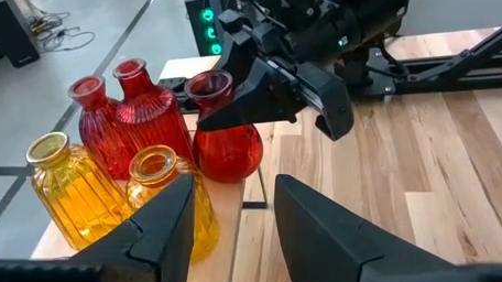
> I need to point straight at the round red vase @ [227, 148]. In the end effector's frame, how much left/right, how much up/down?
right by 0.3 inches, down by 2.9 inches
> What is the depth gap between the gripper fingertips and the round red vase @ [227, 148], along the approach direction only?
8.0 inches
